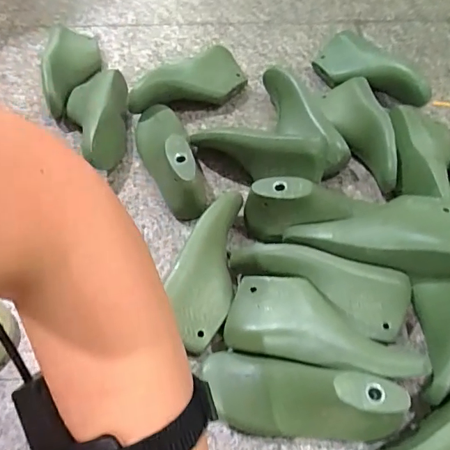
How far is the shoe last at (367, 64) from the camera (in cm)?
66.0
